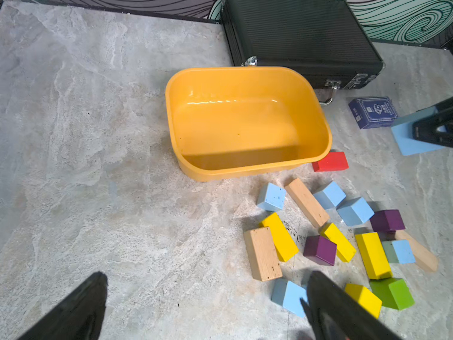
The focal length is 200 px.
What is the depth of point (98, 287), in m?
0.086
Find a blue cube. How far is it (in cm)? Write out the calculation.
Position in the image: (331, 194)
Edge pixels: (320, 203), (340, 187)
Size in the image = √((340 − 320)² + (203 − 187)²) = 26 px
Real size ≈ 3.9 cm
Depth = focal length × real size ÷ size in the image = 200 × 3.9 ÷ 26 = 30.0 cm
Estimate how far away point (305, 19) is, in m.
0.409
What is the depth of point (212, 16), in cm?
48.1
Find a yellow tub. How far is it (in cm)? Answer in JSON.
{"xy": [249, 125], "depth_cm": 36.5}
